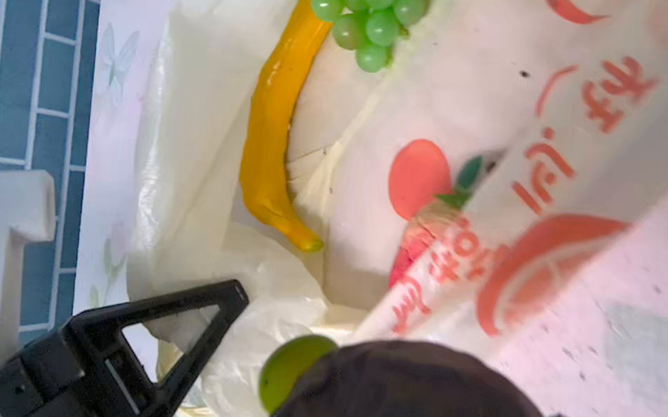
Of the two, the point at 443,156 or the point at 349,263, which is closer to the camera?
the point at 443,156

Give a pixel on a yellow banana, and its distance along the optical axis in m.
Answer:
(275,119), 0.322 m

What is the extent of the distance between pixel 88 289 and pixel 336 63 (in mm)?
441

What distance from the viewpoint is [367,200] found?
0.29 metres

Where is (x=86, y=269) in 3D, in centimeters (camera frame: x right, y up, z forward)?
(-28.6, -6.4, 60.5)

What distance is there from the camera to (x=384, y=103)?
280 millimetres

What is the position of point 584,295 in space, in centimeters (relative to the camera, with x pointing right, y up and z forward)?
(11.0, -3.5, 19.7)

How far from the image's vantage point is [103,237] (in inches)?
22.72

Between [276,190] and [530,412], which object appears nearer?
[530,412]

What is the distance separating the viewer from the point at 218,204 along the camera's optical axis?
0.27 meters

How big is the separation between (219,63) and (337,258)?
13.1 cm

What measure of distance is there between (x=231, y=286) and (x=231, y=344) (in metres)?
0.03

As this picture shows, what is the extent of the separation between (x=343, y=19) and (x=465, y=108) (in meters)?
0.08

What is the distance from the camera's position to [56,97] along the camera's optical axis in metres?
0.66

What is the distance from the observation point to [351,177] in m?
0.30

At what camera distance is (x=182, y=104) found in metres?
0.24

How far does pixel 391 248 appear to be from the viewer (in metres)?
0.27

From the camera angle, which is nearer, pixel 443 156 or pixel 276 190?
pixel 443 156
